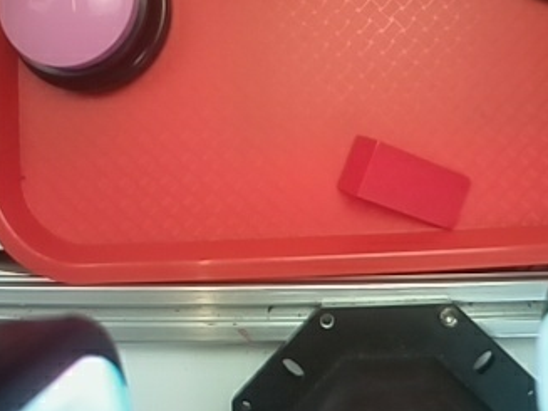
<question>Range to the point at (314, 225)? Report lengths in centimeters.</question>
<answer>About 29.5 cm</answer>
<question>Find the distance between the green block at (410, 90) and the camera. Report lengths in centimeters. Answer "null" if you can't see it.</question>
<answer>null</answer>
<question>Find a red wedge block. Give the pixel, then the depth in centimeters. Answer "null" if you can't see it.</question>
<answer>(404, 182), 27.8 cm</answer>
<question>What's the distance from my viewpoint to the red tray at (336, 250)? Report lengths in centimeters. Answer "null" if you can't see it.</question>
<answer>About 28.6 cm</answer>
